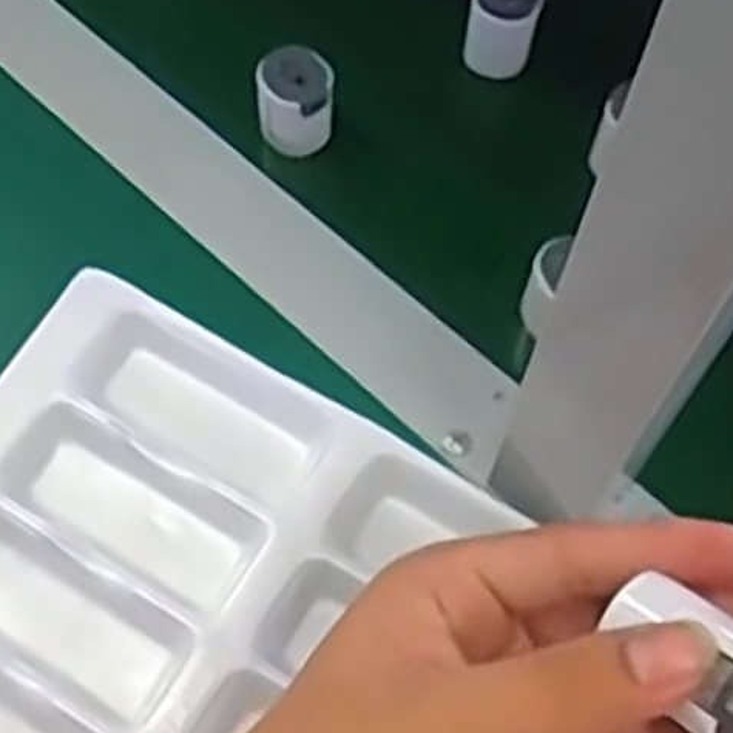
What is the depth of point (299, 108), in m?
0.505
